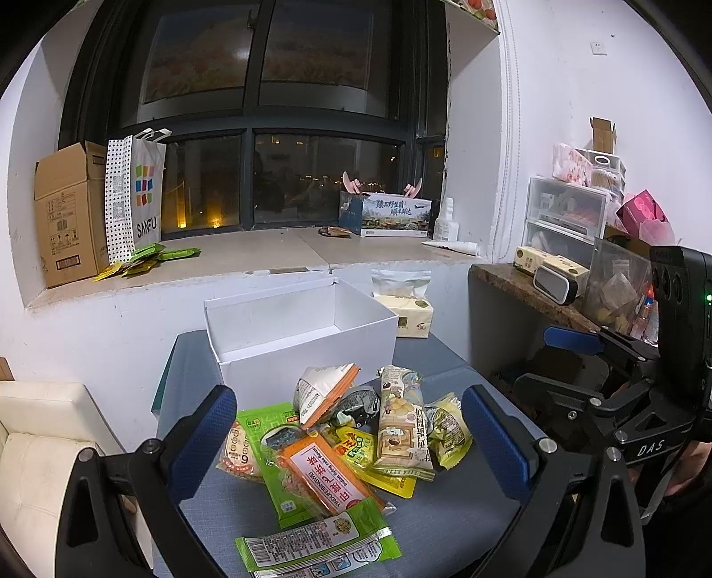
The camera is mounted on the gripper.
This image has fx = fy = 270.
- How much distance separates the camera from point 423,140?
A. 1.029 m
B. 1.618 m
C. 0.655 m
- A
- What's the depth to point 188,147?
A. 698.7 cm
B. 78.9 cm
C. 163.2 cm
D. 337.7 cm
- B
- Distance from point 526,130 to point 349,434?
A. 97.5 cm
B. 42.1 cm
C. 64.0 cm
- A
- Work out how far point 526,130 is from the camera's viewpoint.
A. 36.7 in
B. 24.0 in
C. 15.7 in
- B
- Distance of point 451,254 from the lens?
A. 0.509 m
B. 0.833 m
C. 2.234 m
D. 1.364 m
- B
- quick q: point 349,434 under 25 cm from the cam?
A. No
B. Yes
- A
